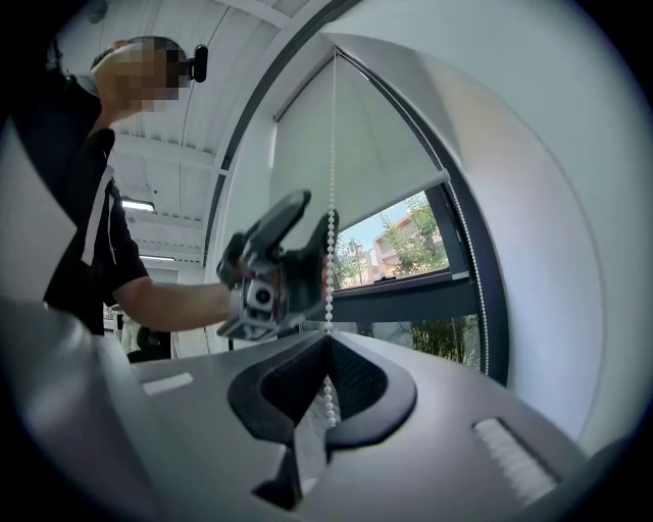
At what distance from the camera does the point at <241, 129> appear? 45.6 inches
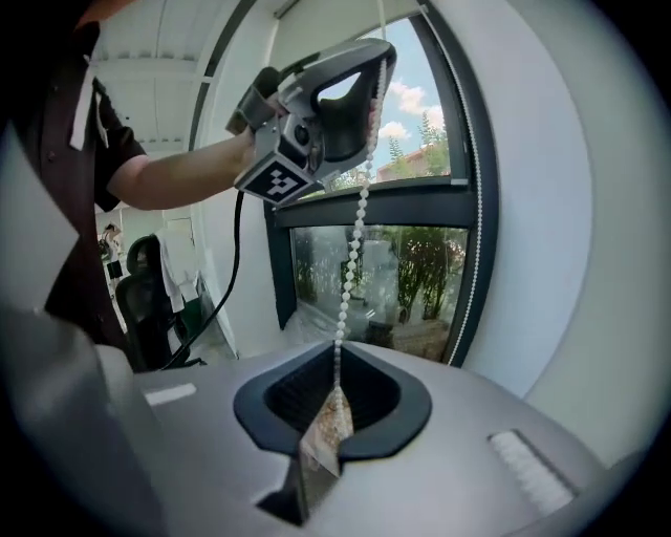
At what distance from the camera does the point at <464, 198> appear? 9.5 inches
